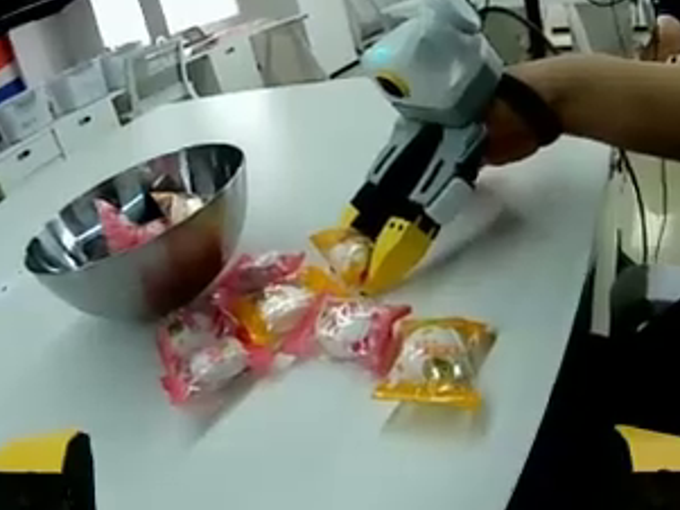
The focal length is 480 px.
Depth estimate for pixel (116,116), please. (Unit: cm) 238.9 centimeters
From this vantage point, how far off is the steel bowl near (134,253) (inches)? 10.8 inches
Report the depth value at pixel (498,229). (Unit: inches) 13.5 inches
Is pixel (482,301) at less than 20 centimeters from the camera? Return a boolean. false
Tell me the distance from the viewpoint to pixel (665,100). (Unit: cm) 27.3 centimeters
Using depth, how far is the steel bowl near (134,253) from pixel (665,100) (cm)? 37.8 centimeters
